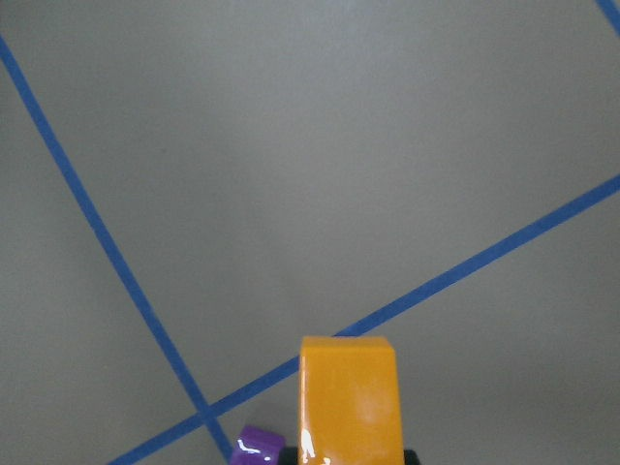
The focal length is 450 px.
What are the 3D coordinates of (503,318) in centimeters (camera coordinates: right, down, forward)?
(13.2, 6.0, 30.9)

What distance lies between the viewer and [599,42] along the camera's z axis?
0.305 metres

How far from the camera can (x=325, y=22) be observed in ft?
1.073

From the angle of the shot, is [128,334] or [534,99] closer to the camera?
[534,99]

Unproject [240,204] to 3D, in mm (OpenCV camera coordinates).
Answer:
(-52, -19, 331)

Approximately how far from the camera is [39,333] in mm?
345

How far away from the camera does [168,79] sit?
339 mm

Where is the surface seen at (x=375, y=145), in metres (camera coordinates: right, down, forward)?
(0.046, -0.061, 0.321)

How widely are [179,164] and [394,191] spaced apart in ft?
0.528

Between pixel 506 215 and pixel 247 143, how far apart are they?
191 mm

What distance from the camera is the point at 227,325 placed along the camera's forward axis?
1.082 feet

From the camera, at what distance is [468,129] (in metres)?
0.314

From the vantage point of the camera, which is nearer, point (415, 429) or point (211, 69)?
point (415, 429)

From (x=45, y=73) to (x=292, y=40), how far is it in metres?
0.196

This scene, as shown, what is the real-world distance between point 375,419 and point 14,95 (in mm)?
372

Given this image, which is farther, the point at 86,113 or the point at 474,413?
the point at 86,113

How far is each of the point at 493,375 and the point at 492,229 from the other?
0.101 metres

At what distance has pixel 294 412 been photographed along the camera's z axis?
12.72 inches

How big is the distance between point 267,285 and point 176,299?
7.0 cm

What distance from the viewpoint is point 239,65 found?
33.4 cm

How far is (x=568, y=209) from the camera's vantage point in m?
0.306
